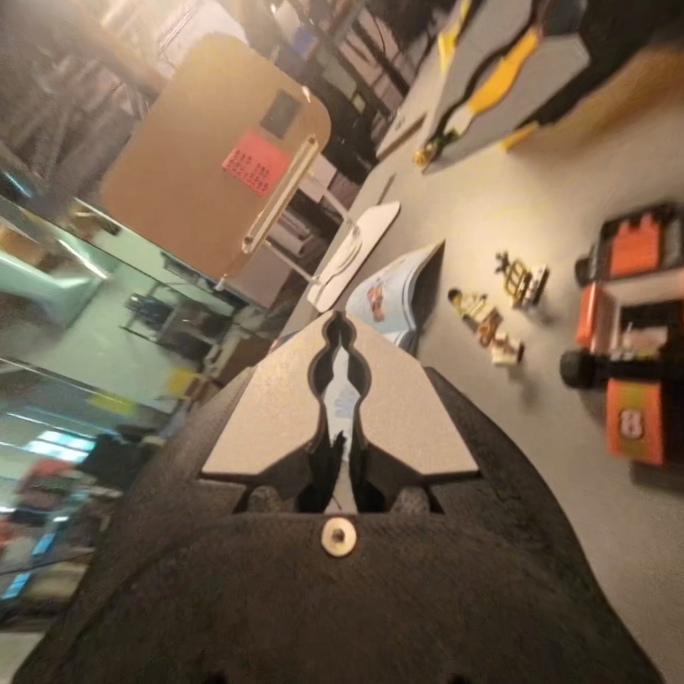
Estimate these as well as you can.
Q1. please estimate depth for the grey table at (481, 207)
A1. 30.6 centimeters

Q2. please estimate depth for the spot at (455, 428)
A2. 7.5 centimeters

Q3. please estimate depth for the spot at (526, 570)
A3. 4.7 centimeters

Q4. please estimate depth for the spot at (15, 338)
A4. 431.1 centimeters

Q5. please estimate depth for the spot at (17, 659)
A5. 207.2 centimeters

